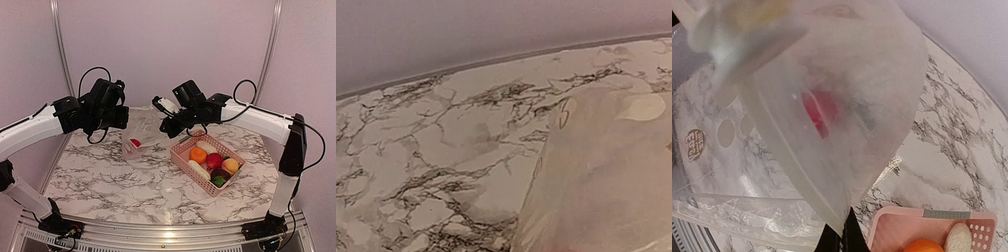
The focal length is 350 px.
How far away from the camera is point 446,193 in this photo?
446 mm

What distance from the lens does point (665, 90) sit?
19.61 inches

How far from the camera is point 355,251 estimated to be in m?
0.41

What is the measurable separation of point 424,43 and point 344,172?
0.24 metres

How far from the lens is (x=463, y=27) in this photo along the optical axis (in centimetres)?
54.7

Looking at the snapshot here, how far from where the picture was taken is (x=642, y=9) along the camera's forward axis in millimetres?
553

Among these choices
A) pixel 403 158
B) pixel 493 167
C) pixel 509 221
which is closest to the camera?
pixel 509 221

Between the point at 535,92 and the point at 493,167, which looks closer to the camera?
the point at 493,167

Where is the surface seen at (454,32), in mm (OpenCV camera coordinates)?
(-80, -149, 553)

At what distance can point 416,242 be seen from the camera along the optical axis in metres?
0.41

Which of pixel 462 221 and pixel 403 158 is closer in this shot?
pixel 462 221

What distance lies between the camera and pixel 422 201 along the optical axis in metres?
0.44

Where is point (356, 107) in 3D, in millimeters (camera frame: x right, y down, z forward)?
(-250, -33, 564)

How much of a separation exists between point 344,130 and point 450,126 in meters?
0.18

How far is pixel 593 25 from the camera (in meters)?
0.57

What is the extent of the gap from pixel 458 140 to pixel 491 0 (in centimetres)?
21.6

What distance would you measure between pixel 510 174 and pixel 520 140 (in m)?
0.05

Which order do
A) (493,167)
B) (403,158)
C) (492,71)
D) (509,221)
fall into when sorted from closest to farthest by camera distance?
(509,221)
(493,167)
(403,158)
(492,71)

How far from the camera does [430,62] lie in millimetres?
589

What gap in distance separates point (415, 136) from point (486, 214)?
168 mm

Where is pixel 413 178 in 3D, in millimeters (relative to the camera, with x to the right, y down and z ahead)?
(-124, 70, 466)

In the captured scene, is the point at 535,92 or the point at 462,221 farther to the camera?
the point at 535,92

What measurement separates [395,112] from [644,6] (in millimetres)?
447
